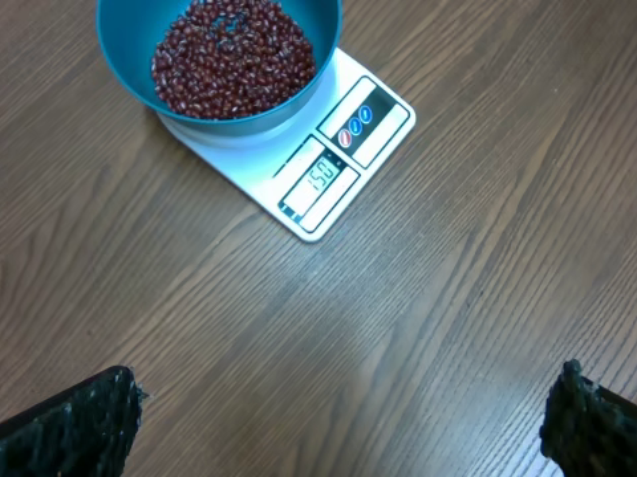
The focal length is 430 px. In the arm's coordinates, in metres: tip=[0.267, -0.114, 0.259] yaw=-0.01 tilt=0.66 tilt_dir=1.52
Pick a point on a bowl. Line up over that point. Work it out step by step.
Bowl: at (133, 20)
Spot straight below the gripper: (335, 345)
Error right in the picture ≈ -0.156 m
Error up in the picture ≈ 0.236 m
Picture right, in the arm's axes = (cos(yaw), sin(yaw)) = (cos(-0.01), sin(-0.01)) = (1.000, -0.010)
Picture up, in the arm's axes = (-sin(yaw), cos(yaw)) = (0.010, 1.000)
Move = error right × picture right + error up × picture up = -0.156 × (1.000, -0.010) + 0.236 × (0.010, 1.000) = (-0.154, 0.238) m
New position = tip + move = (0.267, -0.114) + (-0.154, 0.238) = (0.113, 0.124) m
Length of the move = √((-0.154)² + 0.238²) = 0.283 m
Lined up before the move (within 0.02 m)? 0.283 ≥ 0.02, so no
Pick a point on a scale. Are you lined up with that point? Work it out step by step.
Scale: at (304, 164)
Spot straight below the gripper: (335, 345)
Error right in the picture ≈ -0.028 m
Error up in the picture ≈ 0.149 m
Picture right, in the arm's axes = (cos(yaw), sin(yaw)) = (cos(-0.01), sin(-0.01)) = (1.000, -0.010)
Picture up, in the arm's axes = (-sin(yaw), cos(yaw)) = (0.010, 1.000)
Move = error right × picture right + error up × picture up = -0.028 × (1.000, -0.010) + 0.149 × (0.010, 1.000) = (-0.027, 0.149) m
New position = tip + move = (0.267, -0.114) + (-0.027, 0.149) = (0.240, 0.035) m
Length of the move = √((-0.027)² + 0.149²) = 0.151 m
Lined up (within 0.02 m)? 0.151 ≥ 0.02, so no
